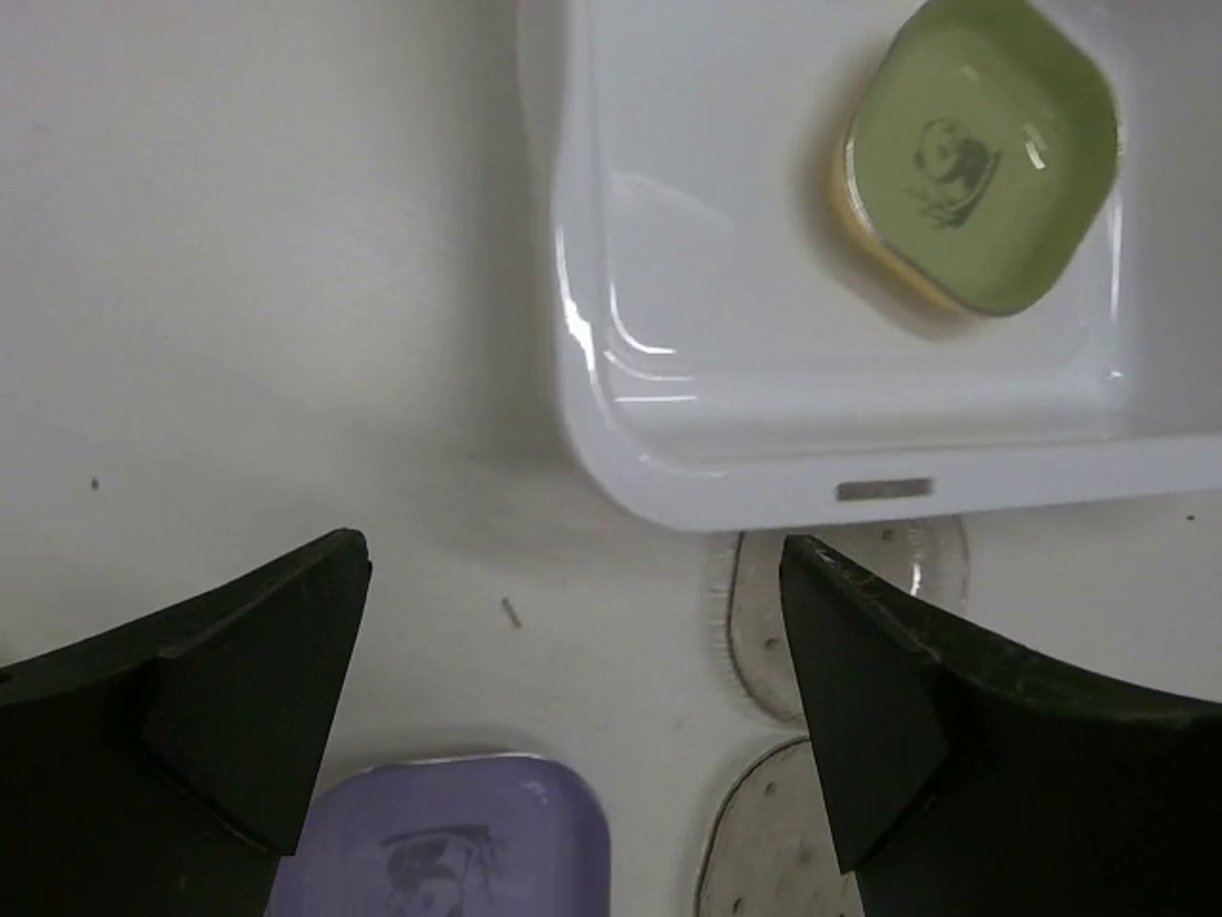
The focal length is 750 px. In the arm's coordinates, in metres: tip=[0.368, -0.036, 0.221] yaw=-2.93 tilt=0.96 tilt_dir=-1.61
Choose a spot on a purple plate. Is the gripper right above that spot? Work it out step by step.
Purple plate: at (499, 835)
Spot straight below the gripper: (443, 515)
Gap right in the image ≈ 0.027 m
Gap up in the image ≈ -0.152 m
Image right, in the arm's axes = (cos(yaw), sin(yaw)) = (cos(-2.93), sin(-2.93)) = (-0.978, -0.210)
Image up, in the arm's axes = (-sin(yaw), cos(yaw)) = (0.210, -0.978)
Move = gap right * image right + gap up * image up = 0.027 * (-0.978, -0.210) + (-0.152) * (0.210, -0.978) = (-0.058, 0.143) m
Goal = tip + move = (0.368, -0.036) + (-0.058, 0.143) = (0.310, 0.107) m
Length of the move = sqrt((-0.058)^2 + 0.143^2) = 0.154 m
Lined up (within 0.02 m)? 0.154 >= 0.02, so no
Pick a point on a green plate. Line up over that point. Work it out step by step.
Green plate: at (982, 151)
Spot straight below the gripper: (443, 515)
Gap right in the image ≈ 0.289 m
Gap up in the image ≈ 0.199 m
Image right, in the arm's axes = (cos(yaw), sin(yaw)) = (cos(-2.93), sin(-2.93)) = (-0.978, -0.210)
Image up, in the arm's axes = (-sin(yaw), cos(yaw)) = (0.210, -0.978)
Move = gap right * image right + gap up * image up = 0.289 * (-0.978, -0.210) + 0.199 * (0.210, -0.978) = (-0.241, -0.255) m
Goal = tip + move = (0.368, -0.036) + (-0.241, -0.255) = (0.127, -0.291) m
Length of the move = sqrt((-0.241)^2 + (-0.255)^2) = 0.351 m
Lined up to begin with (within 0.02 m)? 0.351 >= 0.02, so no
